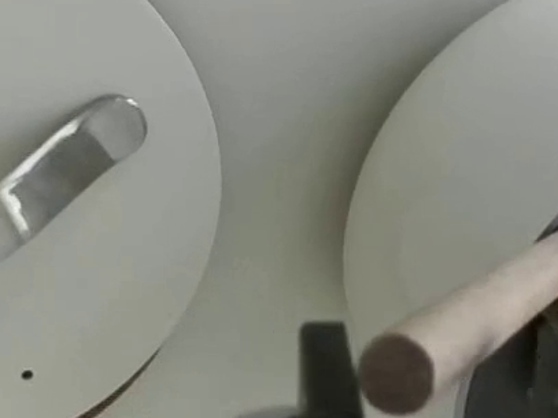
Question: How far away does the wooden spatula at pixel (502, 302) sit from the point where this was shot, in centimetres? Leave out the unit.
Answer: 18.5

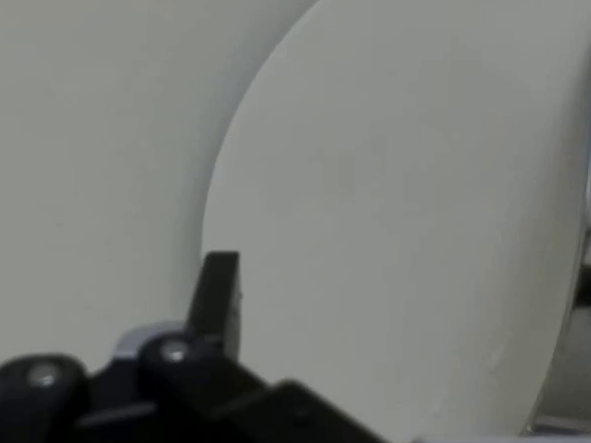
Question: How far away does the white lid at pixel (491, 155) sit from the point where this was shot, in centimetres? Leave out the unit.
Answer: 19.4

